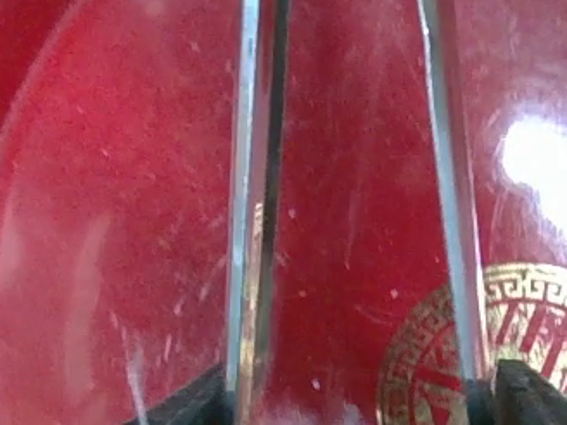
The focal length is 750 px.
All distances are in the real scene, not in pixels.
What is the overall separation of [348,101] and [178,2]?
4.4cm

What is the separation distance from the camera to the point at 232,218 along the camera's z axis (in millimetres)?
184

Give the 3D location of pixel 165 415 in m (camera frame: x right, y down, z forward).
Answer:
(-0.017, 0.030, 0.112)

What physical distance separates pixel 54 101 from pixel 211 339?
6.7cm

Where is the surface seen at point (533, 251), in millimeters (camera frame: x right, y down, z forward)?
(58, 9, 169)

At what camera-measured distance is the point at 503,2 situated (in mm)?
165

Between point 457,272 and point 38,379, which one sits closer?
point 457,272

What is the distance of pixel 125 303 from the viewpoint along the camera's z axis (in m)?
0.191

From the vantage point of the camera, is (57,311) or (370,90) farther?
(57,311)

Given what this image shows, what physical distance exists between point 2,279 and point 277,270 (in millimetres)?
69

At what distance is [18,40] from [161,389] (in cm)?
8.7

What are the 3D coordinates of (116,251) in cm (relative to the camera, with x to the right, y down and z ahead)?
(-3.9, 1.0, 19.1)

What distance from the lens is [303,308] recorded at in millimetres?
182

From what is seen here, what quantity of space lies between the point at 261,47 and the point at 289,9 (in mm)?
10

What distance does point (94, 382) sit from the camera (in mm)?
196

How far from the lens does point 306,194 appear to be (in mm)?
179

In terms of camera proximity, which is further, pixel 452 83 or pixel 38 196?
pixel 38 196

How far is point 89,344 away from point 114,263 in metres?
0.022

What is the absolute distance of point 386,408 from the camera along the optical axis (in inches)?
7.07

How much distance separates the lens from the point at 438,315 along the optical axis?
0.175 m

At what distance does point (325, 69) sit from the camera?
0.574ft
